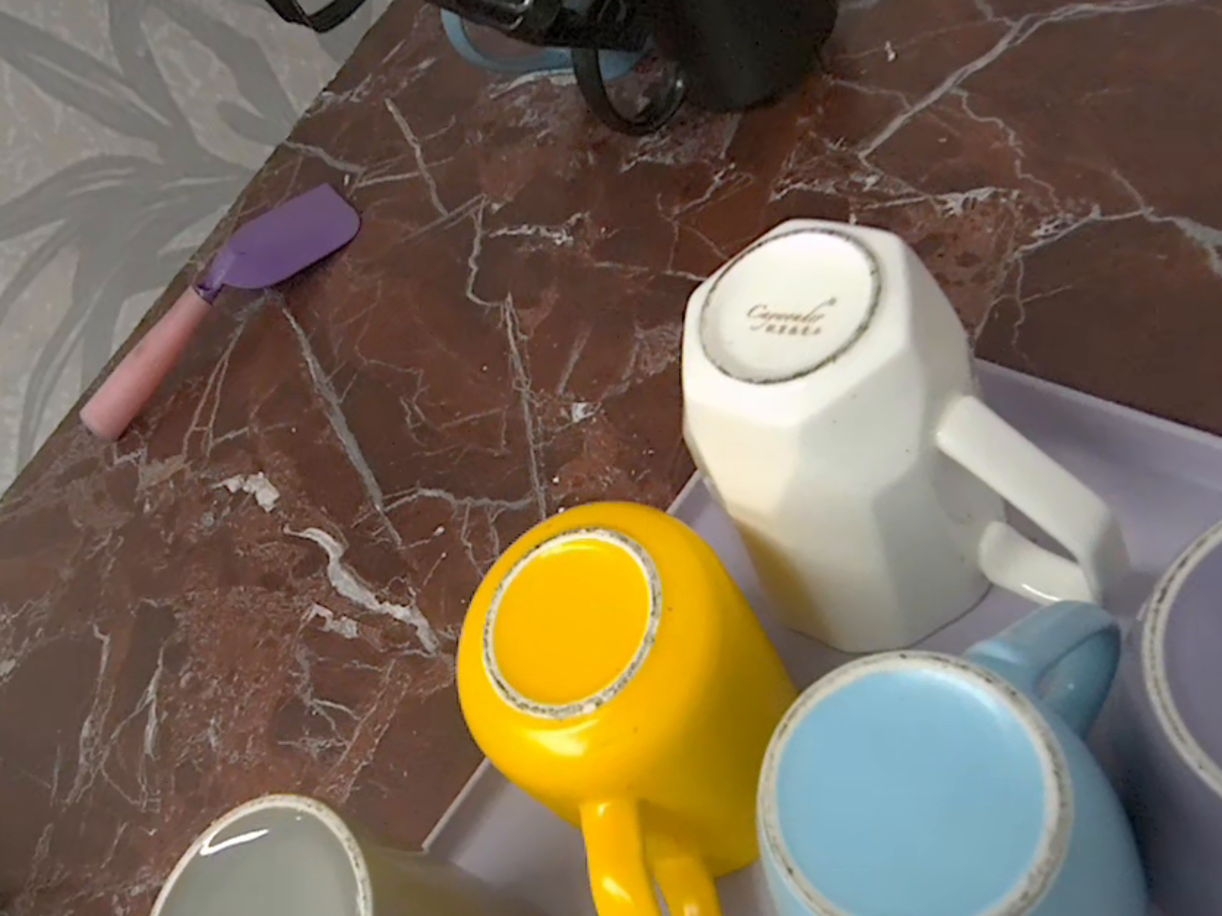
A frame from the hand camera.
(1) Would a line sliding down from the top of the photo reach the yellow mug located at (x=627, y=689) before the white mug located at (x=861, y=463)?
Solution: no
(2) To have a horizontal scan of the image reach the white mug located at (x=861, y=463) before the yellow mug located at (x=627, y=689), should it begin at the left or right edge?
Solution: right
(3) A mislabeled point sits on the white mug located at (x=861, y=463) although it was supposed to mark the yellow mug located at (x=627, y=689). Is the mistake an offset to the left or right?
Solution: right
